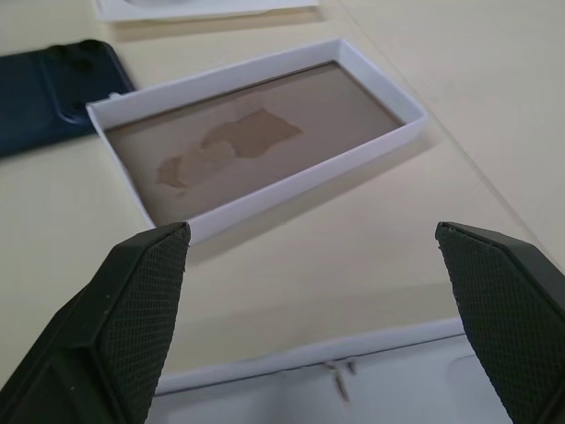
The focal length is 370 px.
Q1. In this image, which is closer: the point at 324,357 or the point at 99,156?
A1. point at 324,357

Q2. Between the point at 99,156 and the point at 81,368, what's the distance (centimetres)? A rough figure will do. Number only.
A2. 17

Q3. How much farther away does the point at 423,105 sit than the point at 417,371 (centimetres)? A rough figure will do. Number only.
A3. 11

Q4. Distance, the point at 423,105 to the point at 183,199 (centimetres)? A rough figure will do. Number only.
A4. 18

Q5. Compute the depth of the point at 81,368 in camera coordinates. (in centimetres) A rough figure will do. Number only.
A5. 6

Q6. Is distance camera to the point at 170,137 smaller than 40 centimeters? Reply YES or NO.
A6. YES

